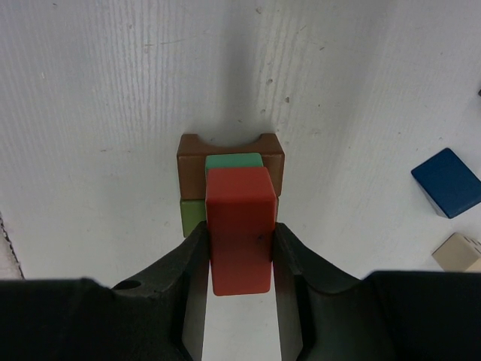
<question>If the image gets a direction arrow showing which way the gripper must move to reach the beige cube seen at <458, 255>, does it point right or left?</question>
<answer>Right</answer>
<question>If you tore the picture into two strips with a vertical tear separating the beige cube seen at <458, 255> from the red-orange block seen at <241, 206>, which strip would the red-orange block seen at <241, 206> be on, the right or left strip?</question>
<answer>Left</answer>
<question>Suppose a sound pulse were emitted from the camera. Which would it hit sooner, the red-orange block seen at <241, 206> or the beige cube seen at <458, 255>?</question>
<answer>The red-orange block</answer>
